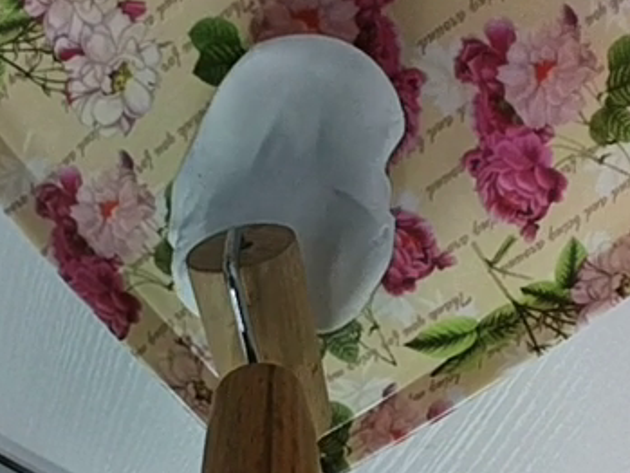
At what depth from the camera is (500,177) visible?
0.195 meters

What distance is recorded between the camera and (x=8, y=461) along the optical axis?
255 mm

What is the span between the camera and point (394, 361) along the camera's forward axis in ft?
0.719

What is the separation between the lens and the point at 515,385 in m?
0.220

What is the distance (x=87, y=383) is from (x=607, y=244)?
205mm

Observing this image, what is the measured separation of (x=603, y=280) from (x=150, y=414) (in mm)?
179

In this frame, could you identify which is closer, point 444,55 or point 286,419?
point 286,419

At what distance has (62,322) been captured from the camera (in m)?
0.227

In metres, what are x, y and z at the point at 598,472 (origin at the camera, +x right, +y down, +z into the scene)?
(0.120, 0.095, 0.229)

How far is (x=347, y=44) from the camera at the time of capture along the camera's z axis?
17.2 centimetres

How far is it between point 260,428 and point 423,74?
12.0 centimetres

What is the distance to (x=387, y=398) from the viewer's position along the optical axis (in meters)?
0.223

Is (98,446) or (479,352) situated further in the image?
(98,446)

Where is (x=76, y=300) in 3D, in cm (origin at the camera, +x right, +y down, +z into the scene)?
(-9.0, 2.4, 22.4)

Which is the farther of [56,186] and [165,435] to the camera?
[165,435]

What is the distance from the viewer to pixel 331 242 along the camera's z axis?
171 millimetres

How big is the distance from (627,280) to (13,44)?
0.735 ft

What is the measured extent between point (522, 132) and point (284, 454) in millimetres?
130

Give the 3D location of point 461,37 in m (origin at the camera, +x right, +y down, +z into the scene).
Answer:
(0.045, -0.061, 0.181)

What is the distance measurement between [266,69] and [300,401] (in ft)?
0.295

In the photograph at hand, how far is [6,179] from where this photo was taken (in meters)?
0.201

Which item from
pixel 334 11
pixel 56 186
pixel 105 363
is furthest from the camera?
pixel 105 363

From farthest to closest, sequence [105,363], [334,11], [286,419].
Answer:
1. [105,363]
2. [334,11]
3. [286,419]
